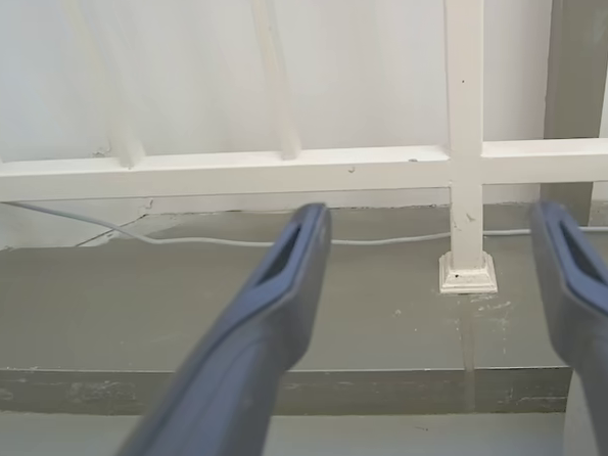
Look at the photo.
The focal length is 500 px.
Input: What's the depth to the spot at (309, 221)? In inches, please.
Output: 4.1 in
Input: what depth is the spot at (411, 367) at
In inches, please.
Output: 21.8 in
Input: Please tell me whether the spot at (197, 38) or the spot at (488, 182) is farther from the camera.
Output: the spot at (197, 38)
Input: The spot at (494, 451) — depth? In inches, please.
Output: 20.7 in
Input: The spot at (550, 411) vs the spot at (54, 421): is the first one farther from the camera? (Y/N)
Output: N
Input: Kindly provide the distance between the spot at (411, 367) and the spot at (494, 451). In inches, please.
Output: 4.8 in
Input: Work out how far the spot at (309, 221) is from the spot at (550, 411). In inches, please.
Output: 21.9 in
